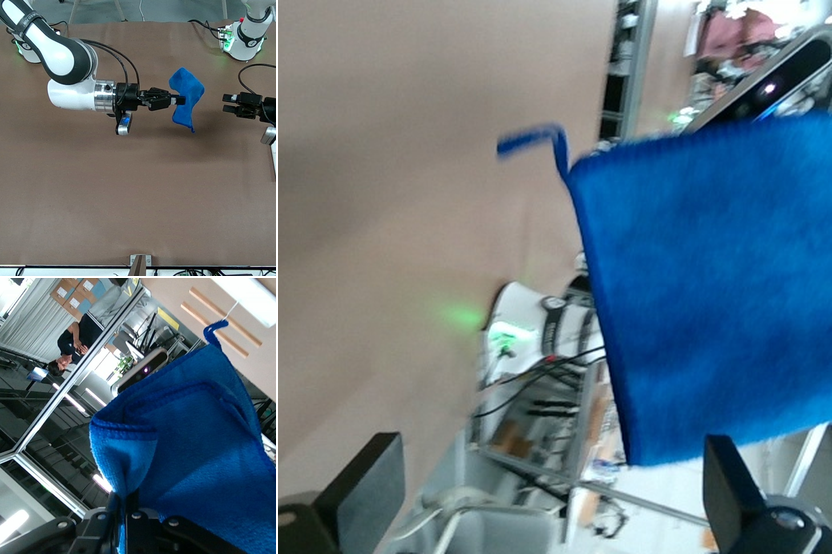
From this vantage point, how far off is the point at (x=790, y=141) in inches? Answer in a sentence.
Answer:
The depth of the point at (x=790, y=141) is 9.4 inches.
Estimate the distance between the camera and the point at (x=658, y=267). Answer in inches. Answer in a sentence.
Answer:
In camera coordinates, the point at (x=658, y=267) has a depth of 8.6 inches.
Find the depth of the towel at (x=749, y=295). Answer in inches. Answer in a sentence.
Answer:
The z-distance from the camera to the towel at (x=749, y=295) is 8.3 inches.
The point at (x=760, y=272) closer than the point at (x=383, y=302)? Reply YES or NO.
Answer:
YES
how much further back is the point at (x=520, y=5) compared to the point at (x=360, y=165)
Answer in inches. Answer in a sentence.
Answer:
With the point at (x=360, y=165) set to zero depth, the point at (x=520, y=5) sits at 11.4 inches.
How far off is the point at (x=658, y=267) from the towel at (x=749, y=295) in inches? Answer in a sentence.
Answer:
The 3D distance between the towel at (x=749, y=295) and the point at (x=658, y=267) comes to 1.5 inches.
